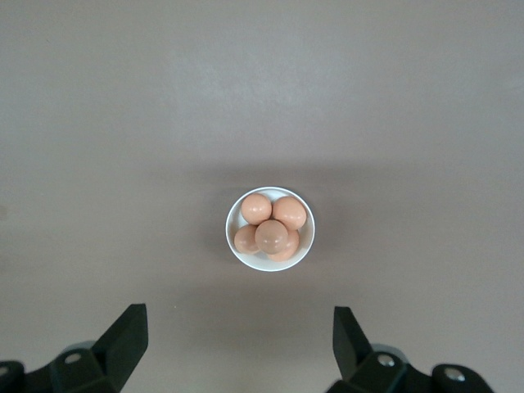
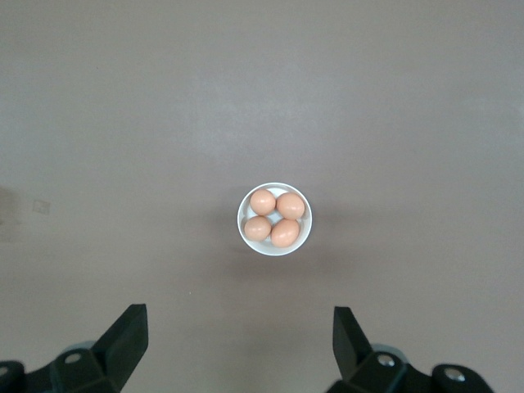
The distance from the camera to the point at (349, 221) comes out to 55.3 cm.
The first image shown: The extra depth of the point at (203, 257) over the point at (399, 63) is 6.4 cm.
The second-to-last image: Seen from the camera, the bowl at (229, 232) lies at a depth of 42.8 cm.
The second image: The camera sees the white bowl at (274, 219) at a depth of 53.1 cm.
